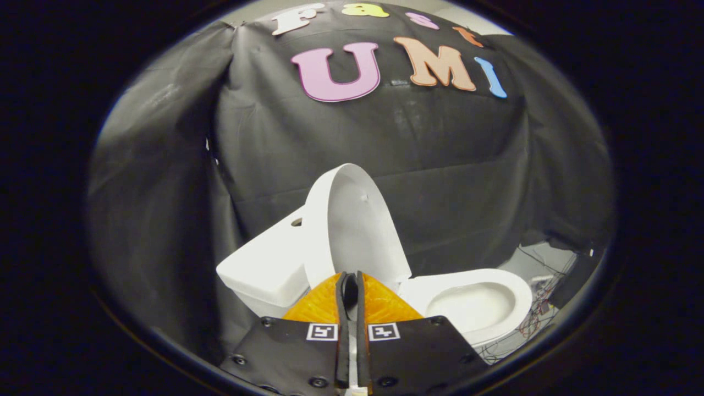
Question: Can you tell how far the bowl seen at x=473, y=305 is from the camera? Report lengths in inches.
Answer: 14.6 in

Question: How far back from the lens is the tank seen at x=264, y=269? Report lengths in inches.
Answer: 6.5 in

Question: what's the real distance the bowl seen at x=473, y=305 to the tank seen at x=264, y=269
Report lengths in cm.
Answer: 56.2 cm

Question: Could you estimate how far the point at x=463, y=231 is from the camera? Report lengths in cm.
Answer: 72.5 cm

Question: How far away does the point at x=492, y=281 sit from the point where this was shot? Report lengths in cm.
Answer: 36.0 cm

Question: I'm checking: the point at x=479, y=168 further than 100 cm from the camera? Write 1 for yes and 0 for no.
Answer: 0

